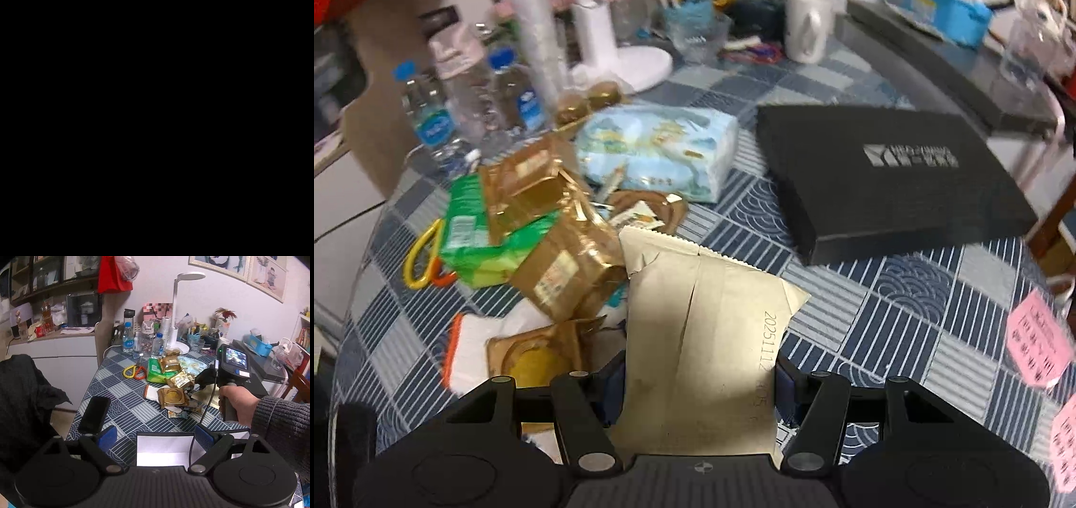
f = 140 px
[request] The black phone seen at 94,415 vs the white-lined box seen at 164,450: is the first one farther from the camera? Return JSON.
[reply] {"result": true}
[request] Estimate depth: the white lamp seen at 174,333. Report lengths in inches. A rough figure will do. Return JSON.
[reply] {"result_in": 34}
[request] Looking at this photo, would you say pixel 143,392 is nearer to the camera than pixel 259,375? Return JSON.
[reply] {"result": true}
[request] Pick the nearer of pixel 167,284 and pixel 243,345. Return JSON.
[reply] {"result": "pixel 167,284"}
